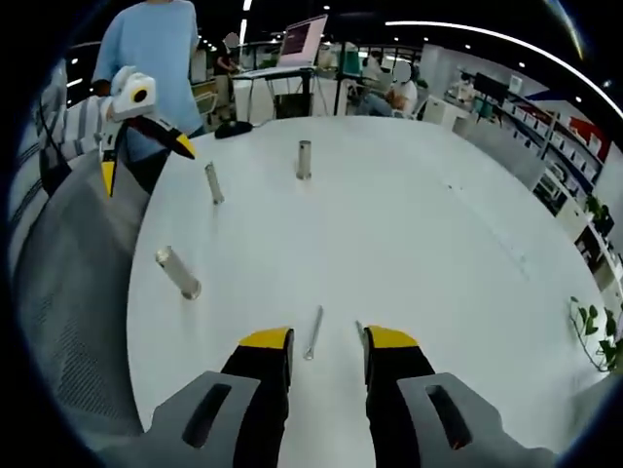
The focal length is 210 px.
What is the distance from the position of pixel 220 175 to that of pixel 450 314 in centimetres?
41.4

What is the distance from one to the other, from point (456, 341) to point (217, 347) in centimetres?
23.7

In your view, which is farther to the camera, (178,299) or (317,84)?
(317,84)

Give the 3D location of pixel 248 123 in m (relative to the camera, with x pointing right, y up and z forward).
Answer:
(-0.210, 0.321, 0.492)

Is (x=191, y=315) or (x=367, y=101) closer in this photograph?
(x=191, y=315)

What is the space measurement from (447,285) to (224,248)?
273mm

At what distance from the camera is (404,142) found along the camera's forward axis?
515 mm

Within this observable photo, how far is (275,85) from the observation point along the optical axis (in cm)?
152.6

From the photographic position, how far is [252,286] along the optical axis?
19.7 cm

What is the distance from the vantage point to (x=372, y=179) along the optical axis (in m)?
0.35

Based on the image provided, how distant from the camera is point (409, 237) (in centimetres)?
25.8

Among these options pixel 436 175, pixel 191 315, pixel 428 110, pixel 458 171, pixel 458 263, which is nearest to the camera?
pixel 191 315

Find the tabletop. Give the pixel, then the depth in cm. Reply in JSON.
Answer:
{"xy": [389, 224], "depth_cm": 27.2}

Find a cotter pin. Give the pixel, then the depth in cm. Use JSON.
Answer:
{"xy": [313, 334], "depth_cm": 16.7}

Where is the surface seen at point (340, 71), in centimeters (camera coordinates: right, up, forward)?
(15.7, 146.8, 138.8)

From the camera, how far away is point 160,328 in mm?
147

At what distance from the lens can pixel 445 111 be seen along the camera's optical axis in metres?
2.28

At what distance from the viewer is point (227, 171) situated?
1.137ft

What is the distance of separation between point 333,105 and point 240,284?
84.45 inches
